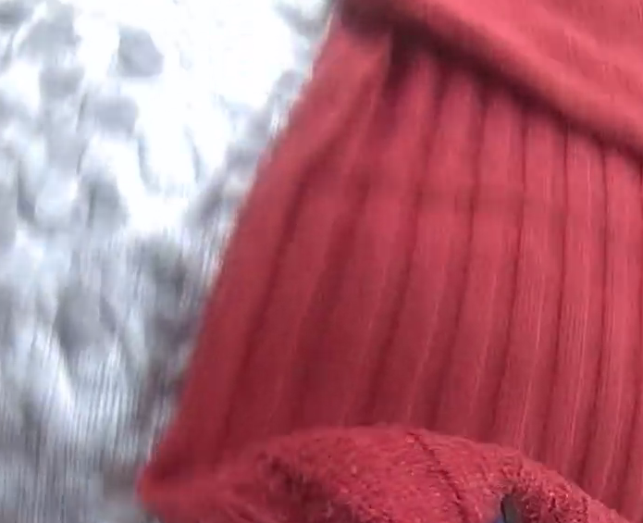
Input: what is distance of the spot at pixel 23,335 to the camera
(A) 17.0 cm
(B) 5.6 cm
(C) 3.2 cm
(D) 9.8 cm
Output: (A)
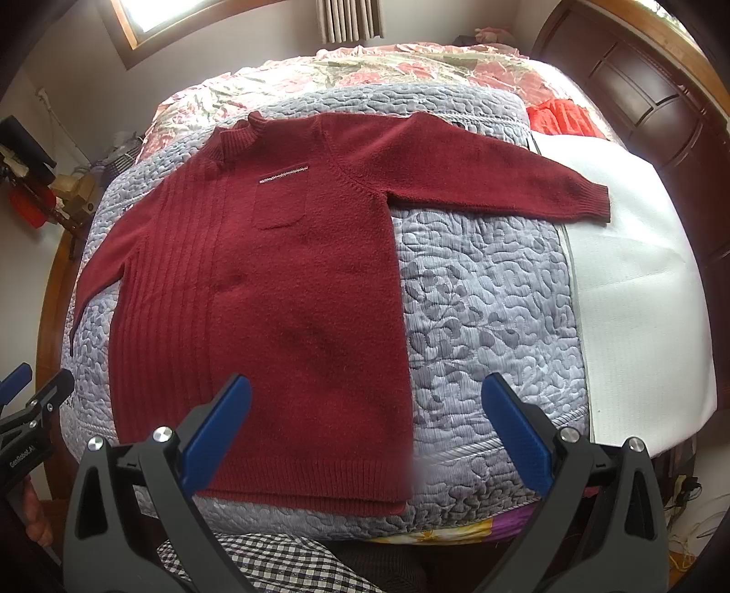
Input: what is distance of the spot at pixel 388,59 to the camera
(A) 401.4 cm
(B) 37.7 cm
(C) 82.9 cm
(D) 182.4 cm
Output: (C)
